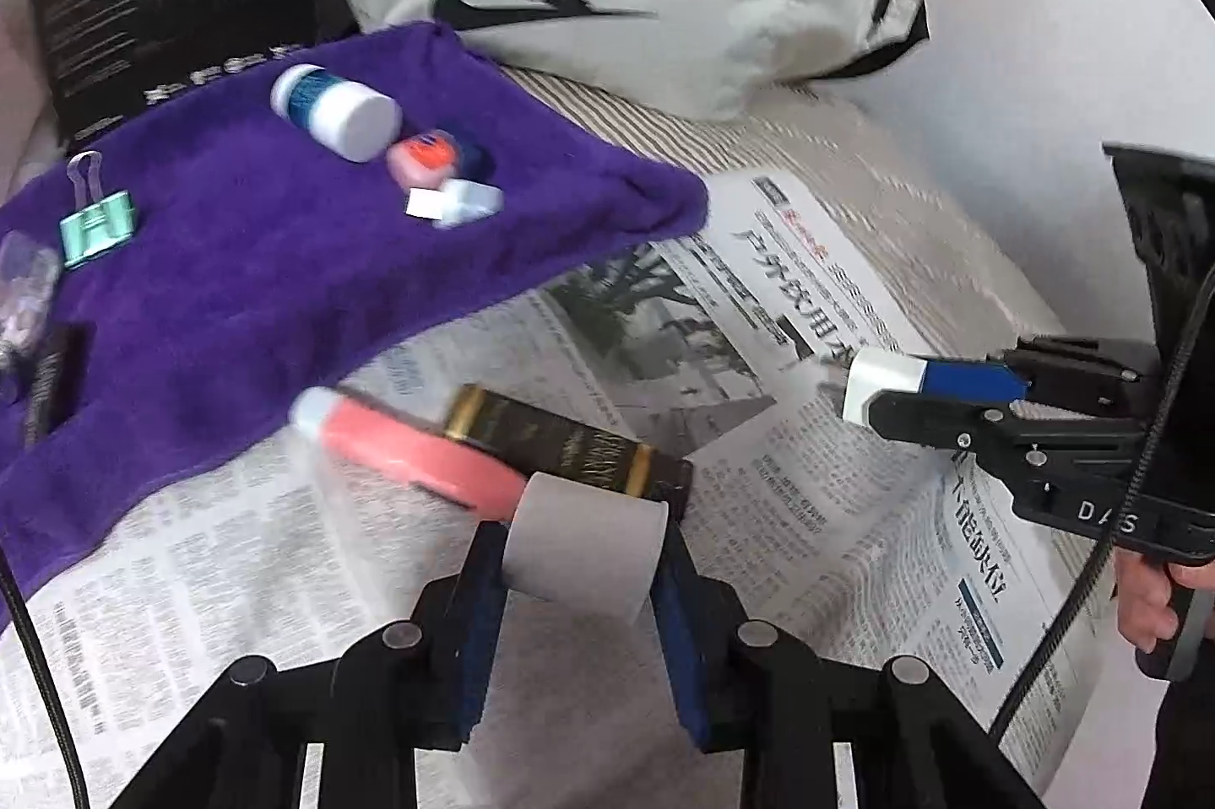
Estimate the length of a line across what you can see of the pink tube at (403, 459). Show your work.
Real size ≈ 1.8 cm
Endpoints: (394, 482), (418, 425)
Size in pixels = √((418 − 394)² + (482 − 425)²) = 62 px
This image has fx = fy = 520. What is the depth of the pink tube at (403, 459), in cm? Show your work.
Depth = focal length × real size / size in pixels = 520 × 1.8 / 62 = 15.1 cm
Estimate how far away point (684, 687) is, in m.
0.08
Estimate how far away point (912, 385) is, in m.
0.17
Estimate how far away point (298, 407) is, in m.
0.14
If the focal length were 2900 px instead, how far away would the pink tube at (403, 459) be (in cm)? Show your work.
Depth = focal length × real size / size in pixels = 2900 × 1.8 / 62 = 84.2 cm
